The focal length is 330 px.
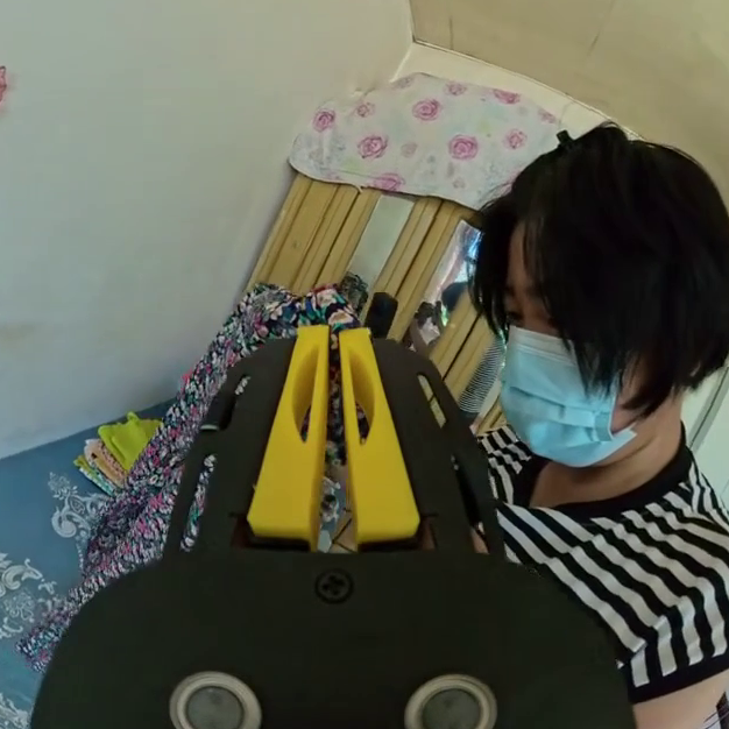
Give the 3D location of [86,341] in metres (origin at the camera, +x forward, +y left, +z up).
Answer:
(1.007, 1.099, 0.074)

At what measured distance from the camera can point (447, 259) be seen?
4.805ft

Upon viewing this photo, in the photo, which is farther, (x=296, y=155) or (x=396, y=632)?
(x=296, y=155)

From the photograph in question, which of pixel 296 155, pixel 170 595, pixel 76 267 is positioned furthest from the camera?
pixel 296 155

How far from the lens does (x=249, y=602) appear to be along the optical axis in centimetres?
4.6

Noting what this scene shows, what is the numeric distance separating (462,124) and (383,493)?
1.737m

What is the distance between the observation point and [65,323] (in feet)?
2.888

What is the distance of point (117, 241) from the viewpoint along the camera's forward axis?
0.932m

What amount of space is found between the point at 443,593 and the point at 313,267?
174.1 cm

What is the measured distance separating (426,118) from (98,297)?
5.472 ft

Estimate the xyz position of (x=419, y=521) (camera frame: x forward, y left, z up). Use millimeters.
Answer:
(68, -13, -35)

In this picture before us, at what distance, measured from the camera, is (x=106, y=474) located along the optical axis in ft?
3.401

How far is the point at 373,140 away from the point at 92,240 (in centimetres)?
133.6

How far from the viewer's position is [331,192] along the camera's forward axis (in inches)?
61.11

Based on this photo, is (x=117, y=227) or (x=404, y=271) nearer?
(x=117, y=227)

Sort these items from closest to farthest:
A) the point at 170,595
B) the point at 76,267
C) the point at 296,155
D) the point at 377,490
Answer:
the point at 170,595 < the point at 377,490 < the point at 76,267 < the point at 296,155

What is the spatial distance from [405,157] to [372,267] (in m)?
0.580

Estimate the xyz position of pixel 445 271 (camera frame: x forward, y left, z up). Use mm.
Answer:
(1485, -387, 431)

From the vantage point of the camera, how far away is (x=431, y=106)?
1289mm

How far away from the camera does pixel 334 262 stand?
164.2cm

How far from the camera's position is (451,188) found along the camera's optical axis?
135.5 centimetres

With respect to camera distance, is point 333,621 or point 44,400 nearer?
point 333,621

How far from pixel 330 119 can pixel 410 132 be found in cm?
44.2
